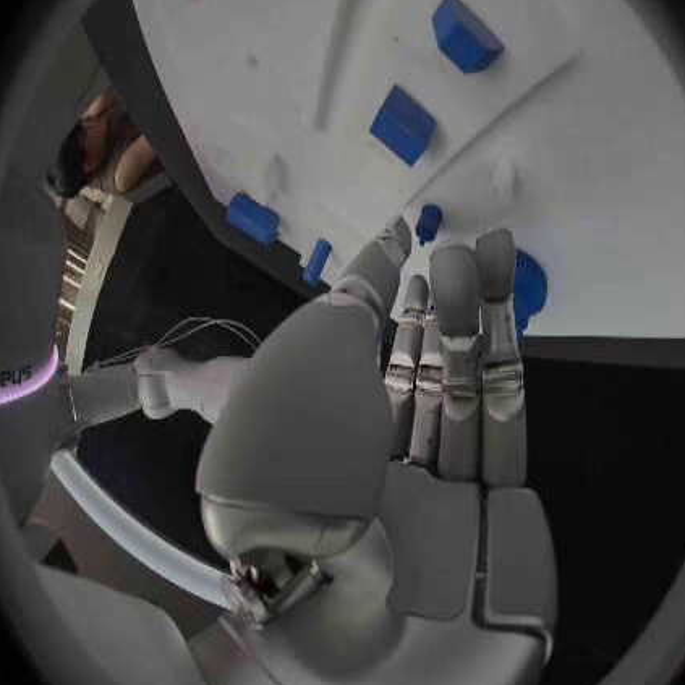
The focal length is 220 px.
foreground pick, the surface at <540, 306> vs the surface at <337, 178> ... the surface at <540, 306>
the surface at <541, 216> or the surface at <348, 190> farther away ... the surface at <348, 190>
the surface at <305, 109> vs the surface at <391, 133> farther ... the surface at <305, 109>
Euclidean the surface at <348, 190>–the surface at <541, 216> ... 5.2 in
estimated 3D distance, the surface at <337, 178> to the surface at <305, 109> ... 2.1 in
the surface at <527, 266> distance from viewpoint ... 4.0 in
